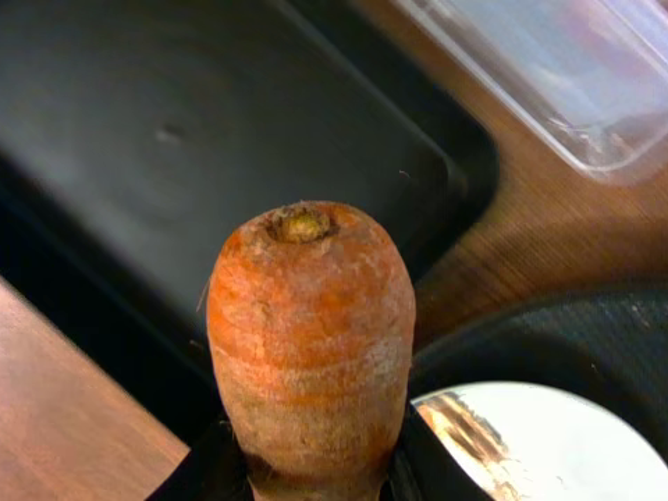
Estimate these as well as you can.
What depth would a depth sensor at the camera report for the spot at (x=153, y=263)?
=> 9.1 inches
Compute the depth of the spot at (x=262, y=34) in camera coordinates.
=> 8.6 inches
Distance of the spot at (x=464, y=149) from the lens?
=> 8.7 inches
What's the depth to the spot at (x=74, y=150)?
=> 8.9 inches
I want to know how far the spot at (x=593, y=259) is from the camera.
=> 9.0 inches
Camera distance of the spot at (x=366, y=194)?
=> 8.8 inches
